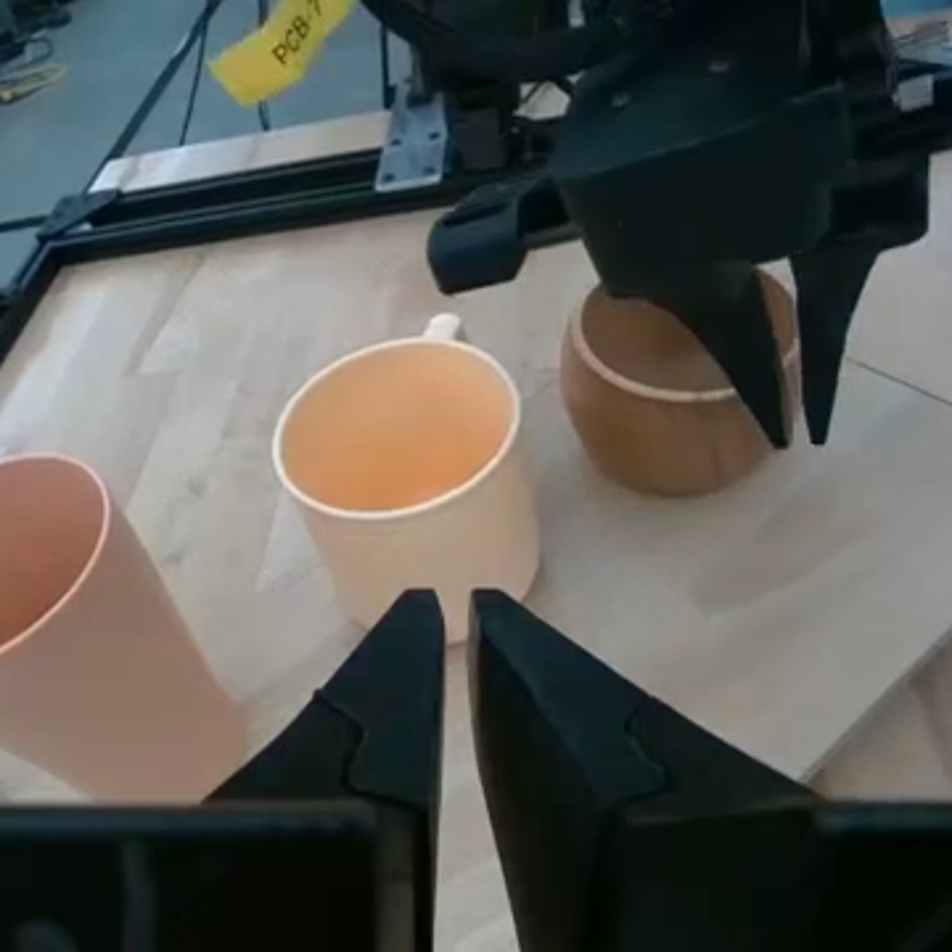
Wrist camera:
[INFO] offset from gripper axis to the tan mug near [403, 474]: left: 0.1 centimetres, then down: 5.9 centimetres
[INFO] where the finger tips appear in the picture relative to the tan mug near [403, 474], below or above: below
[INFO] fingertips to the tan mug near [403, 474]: 23.7 centimetres
